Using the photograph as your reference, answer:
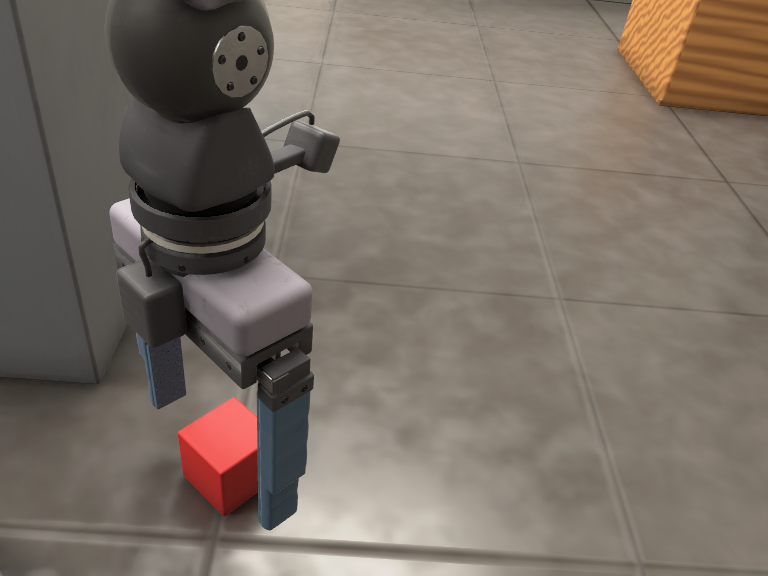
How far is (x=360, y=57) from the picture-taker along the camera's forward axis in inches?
48.29

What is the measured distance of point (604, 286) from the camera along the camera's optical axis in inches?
29.60

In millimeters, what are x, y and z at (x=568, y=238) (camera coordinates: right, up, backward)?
(219, 59, -821)

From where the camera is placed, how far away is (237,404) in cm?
50.5

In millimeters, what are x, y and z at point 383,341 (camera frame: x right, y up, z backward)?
(0, -50, -648)

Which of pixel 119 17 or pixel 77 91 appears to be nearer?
pixel 119 17

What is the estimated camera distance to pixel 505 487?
531 millimetres

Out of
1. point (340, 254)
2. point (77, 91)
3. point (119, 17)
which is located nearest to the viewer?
point (119, 17)

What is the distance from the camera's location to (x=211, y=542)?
472mm

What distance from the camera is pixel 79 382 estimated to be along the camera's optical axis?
56.9cm

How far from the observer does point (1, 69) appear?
407 mm

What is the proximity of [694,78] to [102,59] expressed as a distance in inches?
38.65

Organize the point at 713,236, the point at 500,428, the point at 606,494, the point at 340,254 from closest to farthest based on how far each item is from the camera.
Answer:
the point at 606,494, the point at 500,428, the point at 340,254, the point at 713,236

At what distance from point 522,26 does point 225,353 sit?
1313 mm

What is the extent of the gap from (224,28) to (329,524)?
1.140 ft

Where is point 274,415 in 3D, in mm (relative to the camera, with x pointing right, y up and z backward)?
(-57, -67, -362)

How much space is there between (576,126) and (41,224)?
2.743 feet

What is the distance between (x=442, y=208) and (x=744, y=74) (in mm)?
658

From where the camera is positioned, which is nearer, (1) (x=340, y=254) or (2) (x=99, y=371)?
(2) (x=99, y=371)

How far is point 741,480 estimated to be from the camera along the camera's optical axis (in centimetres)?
55.9

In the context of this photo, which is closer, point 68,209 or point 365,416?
point 68,209

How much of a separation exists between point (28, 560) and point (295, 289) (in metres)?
0.28

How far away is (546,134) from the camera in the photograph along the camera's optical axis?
3.434 feet
